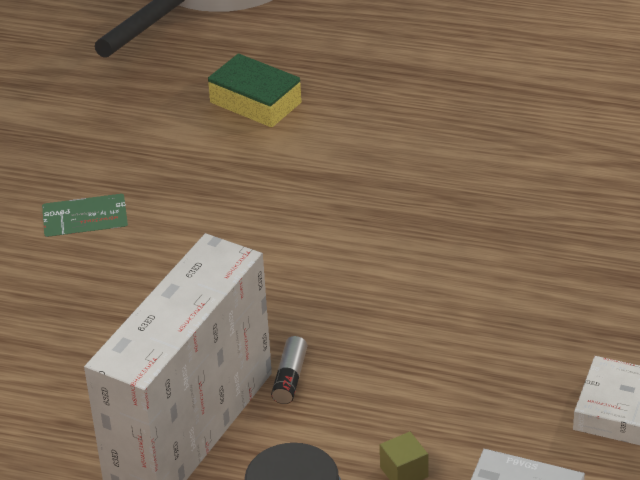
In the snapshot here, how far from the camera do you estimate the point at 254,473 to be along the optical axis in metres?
1.530

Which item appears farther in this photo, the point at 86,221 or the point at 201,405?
the point at 86,221

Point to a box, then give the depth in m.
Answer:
(181,365), 1.596 m

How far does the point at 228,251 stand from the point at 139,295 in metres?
0.215

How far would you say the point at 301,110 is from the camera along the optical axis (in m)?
2.083

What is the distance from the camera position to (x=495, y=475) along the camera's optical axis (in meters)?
1.627

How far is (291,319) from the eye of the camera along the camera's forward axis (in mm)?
1828

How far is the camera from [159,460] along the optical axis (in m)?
1.613

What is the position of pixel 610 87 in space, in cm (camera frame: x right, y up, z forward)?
(32.2, 16.9, 209.4)

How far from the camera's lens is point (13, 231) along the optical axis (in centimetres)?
194.4

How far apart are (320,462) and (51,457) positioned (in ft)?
0.963

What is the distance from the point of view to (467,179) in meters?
1.981

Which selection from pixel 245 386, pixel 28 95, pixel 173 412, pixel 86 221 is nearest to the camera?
pixel 173 412

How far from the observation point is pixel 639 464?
166.9 cm

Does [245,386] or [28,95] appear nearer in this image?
[245,386]

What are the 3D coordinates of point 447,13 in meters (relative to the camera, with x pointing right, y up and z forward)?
(0.150, 0.266, 2.216)

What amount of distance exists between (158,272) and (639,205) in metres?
0.497

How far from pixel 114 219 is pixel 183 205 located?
73 mm

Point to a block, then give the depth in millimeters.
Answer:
(404,458), 1642 millimeters
